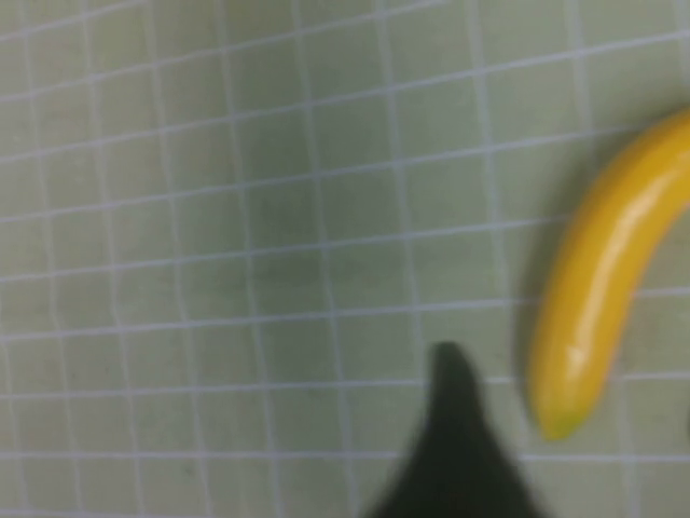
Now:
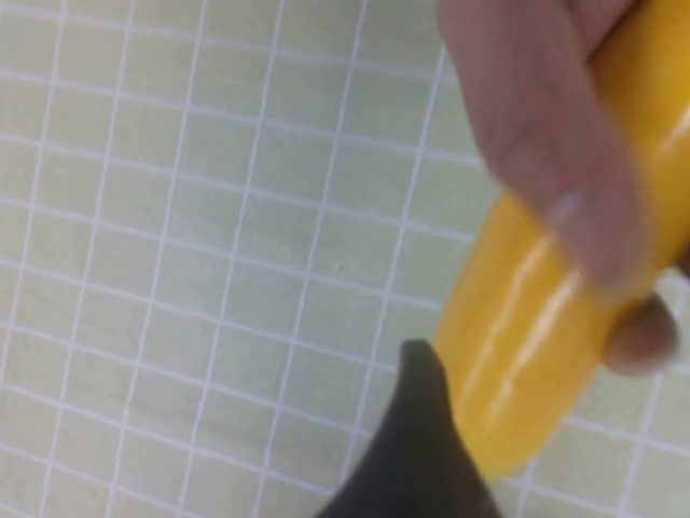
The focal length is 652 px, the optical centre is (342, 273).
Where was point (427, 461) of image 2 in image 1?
on the gripper
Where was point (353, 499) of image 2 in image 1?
on the gripper
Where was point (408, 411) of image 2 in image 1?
on the gripper
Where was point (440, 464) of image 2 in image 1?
on the gripper
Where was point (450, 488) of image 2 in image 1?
on the gripper
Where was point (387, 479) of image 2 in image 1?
on the gripper
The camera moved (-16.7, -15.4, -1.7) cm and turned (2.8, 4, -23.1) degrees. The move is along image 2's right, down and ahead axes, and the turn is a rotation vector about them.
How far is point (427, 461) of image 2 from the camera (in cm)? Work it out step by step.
In image 1: it moves with the camera, so can't triangulate
Depth ≈ 7.5 cm
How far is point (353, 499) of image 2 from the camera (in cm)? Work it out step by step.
In image 1: it moves with the camera, so can't triangulate
Depth ≈ 6.7 cm
